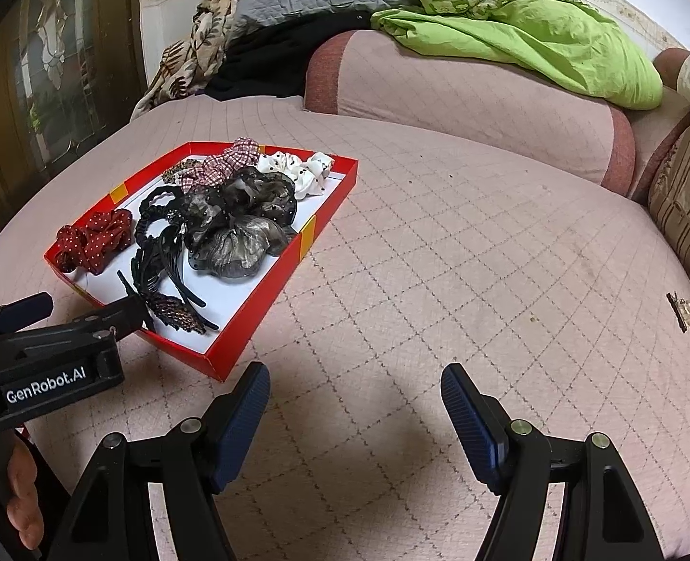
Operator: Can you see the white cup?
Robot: No.
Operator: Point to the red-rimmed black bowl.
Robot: Not in this picture.
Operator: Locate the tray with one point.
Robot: (283, 278)
